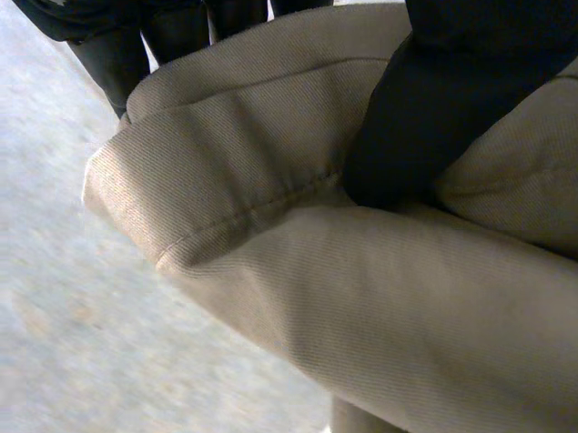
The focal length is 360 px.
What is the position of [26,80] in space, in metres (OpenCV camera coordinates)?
(-0.436, -0.227, 0.591)

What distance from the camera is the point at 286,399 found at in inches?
22.92

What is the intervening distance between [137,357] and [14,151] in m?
0.382

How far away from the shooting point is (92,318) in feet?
1.778

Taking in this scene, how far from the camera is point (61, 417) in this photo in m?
0.507

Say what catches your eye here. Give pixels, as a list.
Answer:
- tan garment (271, 271)

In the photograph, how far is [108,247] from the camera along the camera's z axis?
0.568 m

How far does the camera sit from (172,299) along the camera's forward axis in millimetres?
574

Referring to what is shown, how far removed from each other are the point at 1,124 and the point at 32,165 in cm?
8.3

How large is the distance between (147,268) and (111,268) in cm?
5.5

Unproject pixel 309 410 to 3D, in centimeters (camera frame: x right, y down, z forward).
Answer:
(3.3, 32.3, 58.7)

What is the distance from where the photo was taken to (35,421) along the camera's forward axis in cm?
50.0

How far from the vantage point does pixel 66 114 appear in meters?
0.596

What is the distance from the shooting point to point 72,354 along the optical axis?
526 mm

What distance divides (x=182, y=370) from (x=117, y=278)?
17.7 cm

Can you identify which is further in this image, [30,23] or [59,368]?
[30,23]
